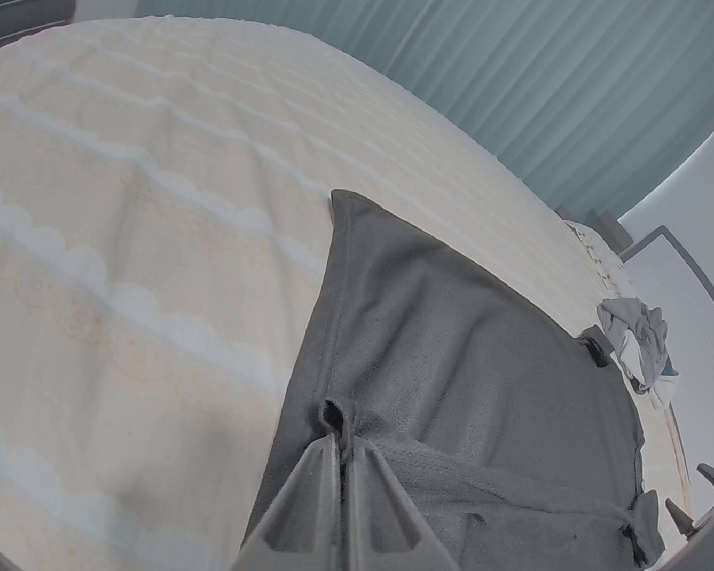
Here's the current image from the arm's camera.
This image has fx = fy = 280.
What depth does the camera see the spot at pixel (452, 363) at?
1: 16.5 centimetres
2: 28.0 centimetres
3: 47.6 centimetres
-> 1
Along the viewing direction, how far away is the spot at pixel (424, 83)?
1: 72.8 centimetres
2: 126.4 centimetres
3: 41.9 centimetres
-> 2
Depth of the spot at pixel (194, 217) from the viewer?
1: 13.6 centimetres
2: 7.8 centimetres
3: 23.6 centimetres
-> 1
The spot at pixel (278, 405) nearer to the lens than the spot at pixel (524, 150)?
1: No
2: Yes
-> 2
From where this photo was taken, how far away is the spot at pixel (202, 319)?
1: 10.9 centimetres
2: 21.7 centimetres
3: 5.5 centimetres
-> 1
